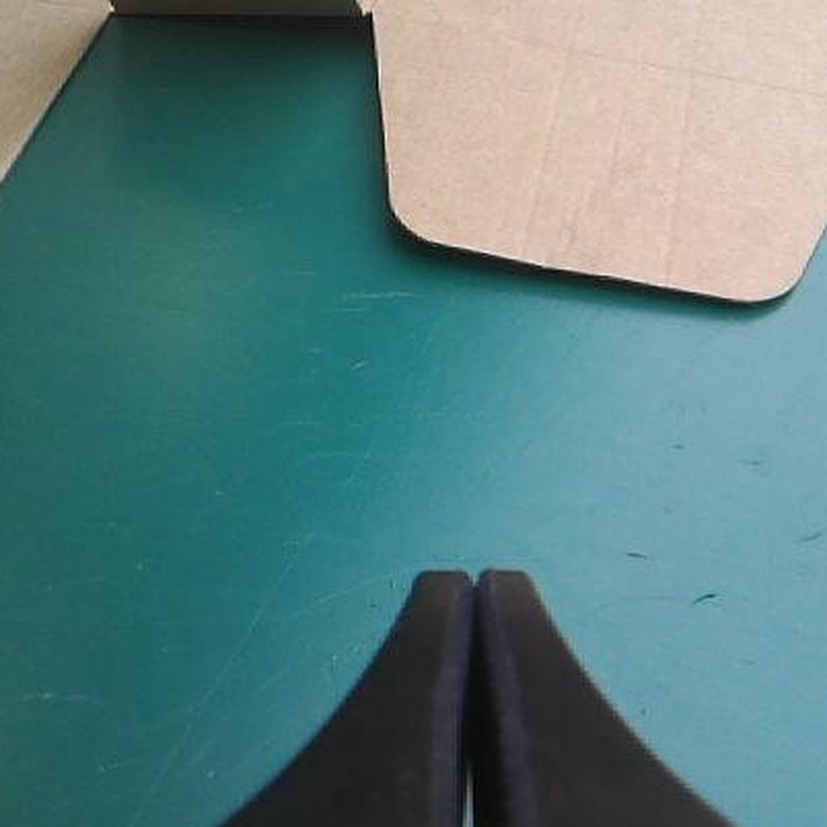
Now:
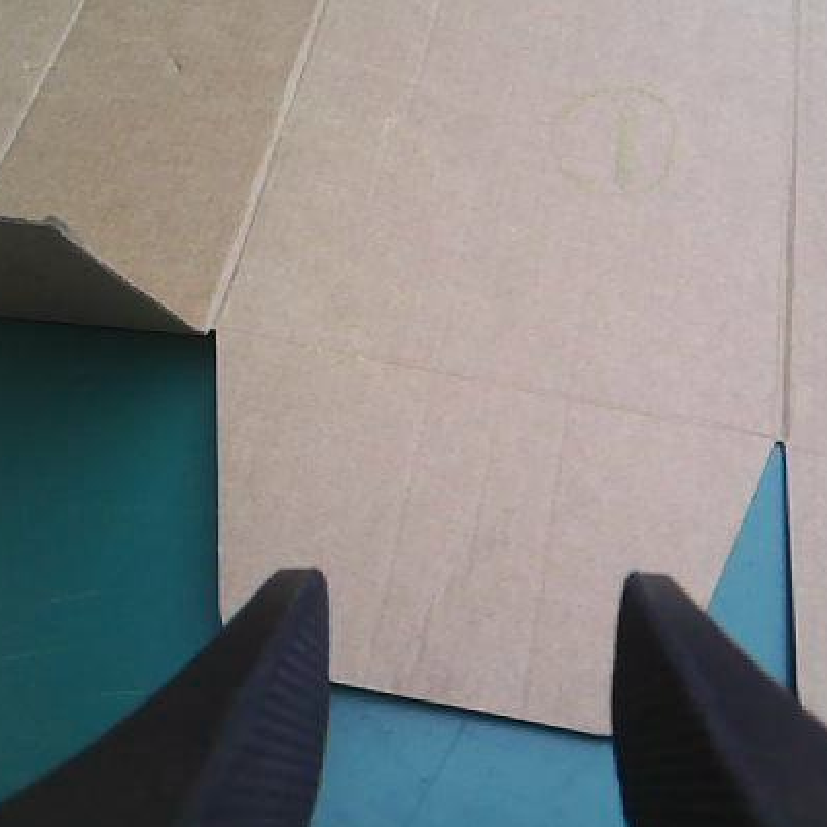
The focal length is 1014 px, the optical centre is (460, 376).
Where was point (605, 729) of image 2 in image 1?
[743, 294]
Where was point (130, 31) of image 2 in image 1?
out of view
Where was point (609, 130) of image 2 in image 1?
out of view
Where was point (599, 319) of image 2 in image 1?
[717, 17]
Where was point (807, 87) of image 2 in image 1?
out of view
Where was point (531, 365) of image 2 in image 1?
[657, 46]
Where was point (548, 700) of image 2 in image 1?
[689, 274]
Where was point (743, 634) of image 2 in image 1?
out of view
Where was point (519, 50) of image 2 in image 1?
out of view
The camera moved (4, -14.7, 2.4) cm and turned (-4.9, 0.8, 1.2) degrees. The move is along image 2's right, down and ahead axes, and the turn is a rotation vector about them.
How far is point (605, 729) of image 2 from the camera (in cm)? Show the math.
Same point in image 1: (743, 294)
Lens distortion: small
With the camera's turn undone = (743, 294) rotated by (4.9, -0.8, -1.2) degrees = (728, 201)
Disparity in y = 201 - 729 = -528 px
Pixels from centre = 201 - 376 = -175 px
Depth = (focal length × move down - pixels from centre × move ahead) / disparity = (1014 × (-14.7) - (-175) × 2.4) / (-528) = (-14905.8 - (-420)) / (-528) = -14485.8 / (-528) = 27.4 cm
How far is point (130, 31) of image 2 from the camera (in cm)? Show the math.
Same point in image 1: out of view, so can't triangulate
Estimated depth ≈ 40.9 cm
